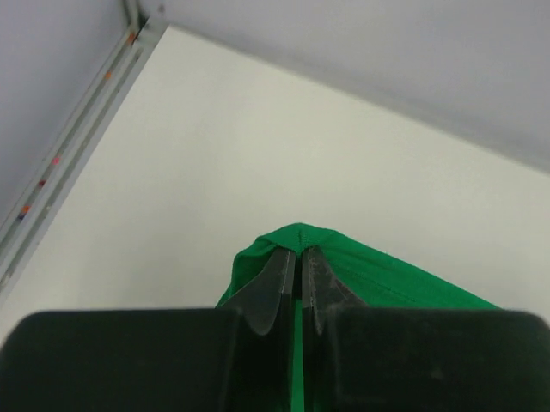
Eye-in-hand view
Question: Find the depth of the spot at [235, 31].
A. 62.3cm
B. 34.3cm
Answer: A

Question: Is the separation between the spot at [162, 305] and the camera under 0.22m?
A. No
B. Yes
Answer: A

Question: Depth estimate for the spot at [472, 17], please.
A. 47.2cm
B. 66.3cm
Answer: A

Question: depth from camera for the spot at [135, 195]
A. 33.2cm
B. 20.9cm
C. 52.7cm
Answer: C

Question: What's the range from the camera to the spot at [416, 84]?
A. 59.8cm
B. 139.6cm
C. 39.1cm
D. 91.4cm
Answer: A

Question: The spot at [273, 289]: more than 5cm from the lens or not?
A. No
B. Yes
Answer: B

